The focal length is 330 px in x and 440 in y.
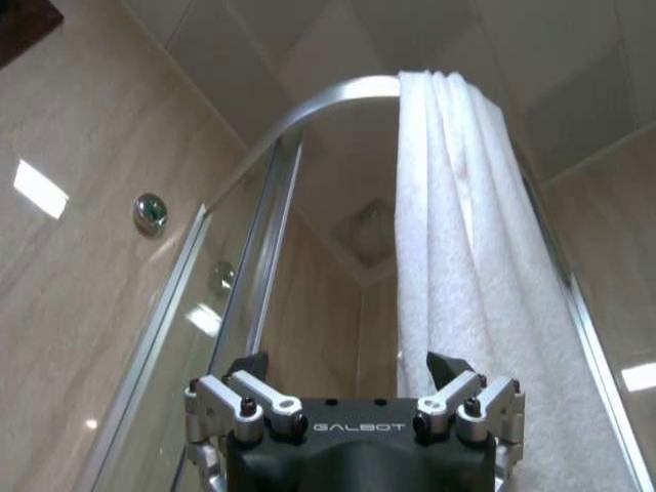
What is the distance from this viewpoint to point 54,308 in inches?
28.28

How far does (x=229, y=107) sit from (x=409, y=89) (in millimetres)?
802

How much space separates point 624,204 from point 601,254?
0.502 feet

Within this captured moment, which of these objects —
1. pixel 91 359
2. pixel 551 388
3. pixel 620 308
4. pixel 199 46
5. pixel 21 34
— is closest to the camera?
pixel 551 388

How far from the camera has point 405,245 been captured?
470 millimetres

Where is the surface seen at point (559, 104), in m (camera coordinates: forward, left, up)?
(1.107, -0.762, 0.367)

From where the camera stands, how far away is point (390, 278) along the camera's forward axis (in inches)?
64.78

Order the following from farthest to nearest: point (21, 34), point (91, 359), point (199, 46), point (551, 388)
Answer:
1. point (199, 46)
2. point (21, 34)
3. point (91, 359)
4. point (551, 388)

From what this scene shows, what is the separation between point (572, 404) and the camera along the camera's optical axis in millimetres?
349

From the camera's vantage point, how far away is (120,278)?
0.846 metres

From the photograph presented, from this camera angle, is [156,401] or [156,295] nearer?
[156,401]

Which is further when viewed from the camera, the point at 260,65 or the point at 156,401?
the point at 260,65

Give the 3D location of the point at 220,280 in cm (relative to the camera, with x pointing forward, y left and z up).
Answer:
(108.1, 36.0, -7.3)

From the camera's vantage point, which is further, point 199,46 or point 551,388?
point 199,46

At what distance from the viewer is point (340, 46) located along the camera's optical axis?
109.0 cm

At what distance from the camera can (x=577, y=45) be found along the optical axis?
1.007 metres

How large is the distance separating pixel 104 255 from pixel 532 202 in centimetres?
108.2

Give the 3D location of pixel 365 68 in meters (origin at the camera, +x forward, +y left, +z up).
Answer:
(1.116, -0.113, 0.459)

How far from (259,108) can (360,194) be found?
1.570 ft

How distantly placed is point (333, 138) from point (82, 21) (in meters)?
0.827

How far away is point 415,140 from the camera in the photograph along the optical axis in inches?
23.25

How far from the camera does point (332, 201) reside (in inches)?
57.33

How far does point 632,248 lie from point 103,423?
146.0 centimetres
